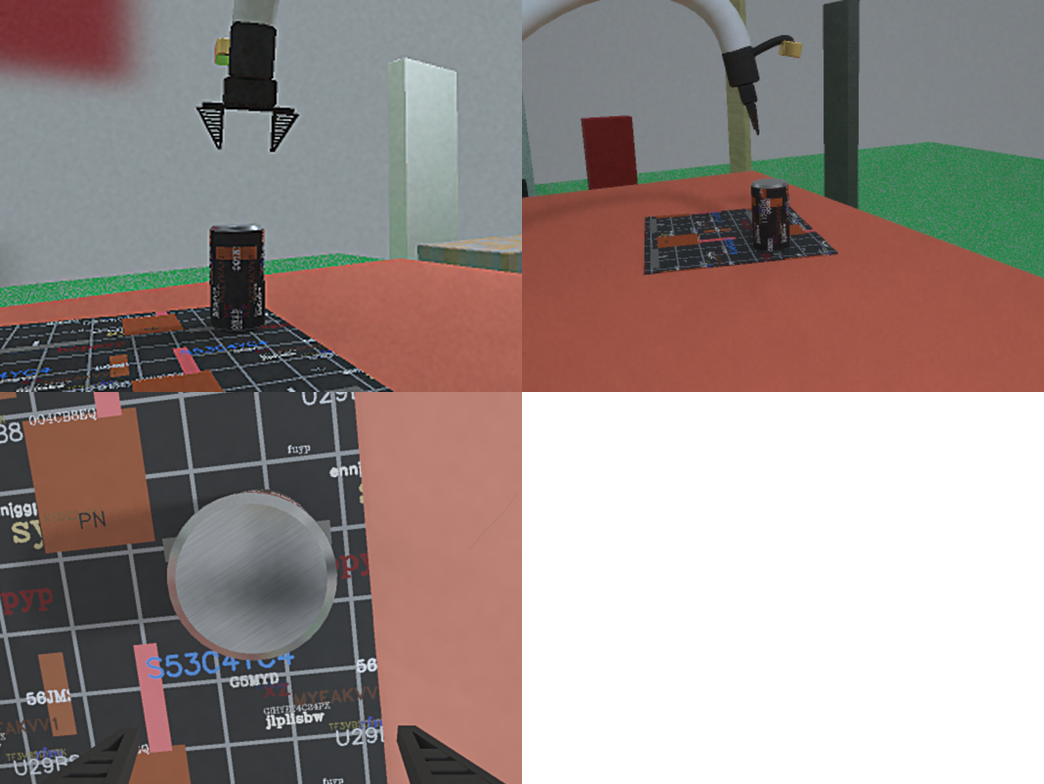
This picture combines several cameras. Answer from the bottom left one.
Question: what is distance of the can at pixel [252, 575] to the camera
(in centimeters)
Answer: The camera is 21.2 centimeters from the can at pixel [252, 575].

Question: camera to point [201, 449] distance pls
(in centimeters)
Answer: 32.2 centimeters from the camera.

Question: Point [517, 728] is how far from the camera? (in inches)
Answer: 13.8 inches from the camera.

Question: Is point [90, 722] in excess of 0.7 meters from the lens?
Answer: No

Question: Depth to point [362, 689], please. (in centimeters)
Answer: It's roughly 34.7 centimeters from the lens.

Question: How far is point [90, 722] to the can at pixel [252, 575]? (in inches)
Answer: 7.9 inches or so.

